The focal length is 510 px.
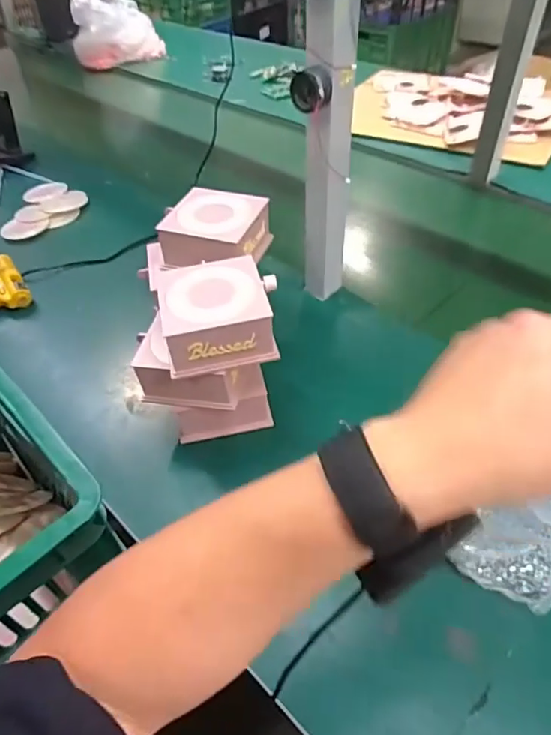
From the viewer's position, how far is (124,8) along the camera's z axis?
59.11 inches

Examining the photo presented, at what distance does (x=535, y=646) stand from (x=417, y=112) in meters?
1.049

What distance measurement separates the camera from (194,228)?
58.3 centimetres

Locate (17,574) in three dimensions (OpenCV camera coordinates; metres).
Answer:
(-0.175, 0.141, 0.333)

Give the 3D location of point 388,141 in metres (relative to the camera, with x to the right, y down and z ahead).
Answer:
(0.234, -0.470, 1.097)

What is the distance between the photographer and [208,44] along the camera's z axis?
1.475 meters

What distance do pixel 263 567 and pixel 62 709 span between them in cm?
10.8

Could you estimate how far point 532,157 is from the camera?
99.0 centimetres

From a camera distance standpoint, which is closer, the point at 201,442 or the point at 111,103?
the point at 201,442

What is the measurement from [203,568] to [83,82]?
6.064 ft

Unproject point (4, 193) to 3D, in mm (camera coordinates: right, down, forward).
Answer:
(-544, -346, 1013)

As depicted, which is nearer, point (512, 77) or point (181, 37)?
point (512, 77)

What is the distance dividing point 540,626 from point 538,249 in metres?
0.633

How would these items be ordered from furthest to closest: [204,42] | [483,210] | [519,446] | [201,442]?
[204,42] > [483,210] > [201,442] > [519,446]

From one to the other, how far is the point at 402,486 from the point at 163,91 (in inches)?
68.30

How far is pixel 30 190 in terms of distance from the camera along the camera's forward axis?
0.993m

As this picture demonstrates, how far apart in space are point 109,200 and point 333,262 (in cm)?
56.8

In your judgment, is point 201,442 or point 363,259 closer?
point 201,442

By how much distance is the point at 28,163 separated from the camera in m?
1.100

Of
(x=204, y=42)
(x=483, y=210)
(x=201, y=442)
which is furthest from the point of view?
(x=204, y=42)

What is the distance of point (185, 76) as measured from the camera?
1.558m

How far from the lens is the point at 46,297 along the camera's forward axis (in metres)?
0.799

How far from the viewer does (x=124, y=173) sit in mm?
1067
